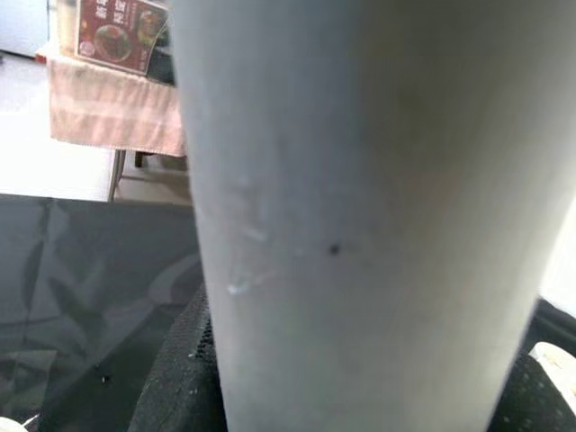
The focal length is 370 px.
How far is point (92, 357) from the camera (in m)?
0.26
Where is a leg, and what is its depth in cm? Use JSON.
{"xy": [360, 207], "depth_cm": 4.7}
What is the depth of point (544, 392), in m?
0.07
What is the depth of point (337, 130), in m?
0.04
